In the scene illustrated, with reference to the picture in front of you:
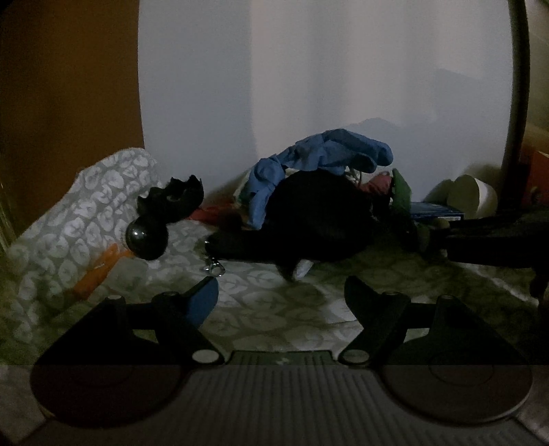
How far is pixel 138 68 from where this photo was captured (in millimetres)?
236

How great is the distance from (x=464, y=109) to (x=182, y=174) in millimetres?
377

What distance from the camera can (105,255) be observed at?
18.2 centimetres

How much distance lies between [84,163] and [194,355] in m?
0.207

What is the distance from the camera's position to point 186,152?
0.966ft

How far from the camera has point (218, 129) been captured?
281 mm

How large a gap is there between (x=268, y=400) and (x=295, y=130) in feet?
0.910

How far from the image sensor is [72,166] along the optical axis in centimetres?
15.8

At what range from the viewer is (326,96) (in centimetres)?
25.6

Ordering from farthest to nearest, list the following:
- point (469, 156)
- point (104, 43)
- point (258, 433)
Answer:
point (469, 156) > point (104, 43) > point (258, 433)

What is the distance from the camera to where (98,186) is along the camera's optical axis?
0.179 meters

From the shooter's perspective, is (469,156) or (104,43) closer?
(104,43)

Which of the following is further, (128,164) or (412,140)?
(412,140)

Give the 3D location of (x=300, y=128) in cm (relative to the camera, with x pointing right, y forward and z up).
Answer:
(2.2, 27.8, 11.5)

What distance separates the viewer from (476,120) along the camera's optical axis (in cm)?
24.4

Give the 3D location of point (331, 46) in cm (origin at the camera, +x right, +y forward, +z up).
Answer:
(5.5, 22.6, 20.0)

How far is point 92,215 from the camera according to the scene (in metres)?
0.173

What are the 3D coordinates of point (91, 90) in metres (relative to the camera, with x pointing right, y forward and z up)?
(-0.172, 0.159, 0.125)

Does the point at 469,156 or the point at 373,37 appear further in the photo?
the point at 469,156

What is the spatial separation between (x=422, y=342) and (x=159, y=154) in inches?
13.13

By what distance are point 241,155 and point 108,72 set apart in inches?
7.26

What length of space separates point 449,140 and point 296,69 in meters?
0.209

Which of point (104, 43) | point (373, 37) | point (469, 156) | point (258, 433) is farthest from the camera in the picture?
point (469, 156)
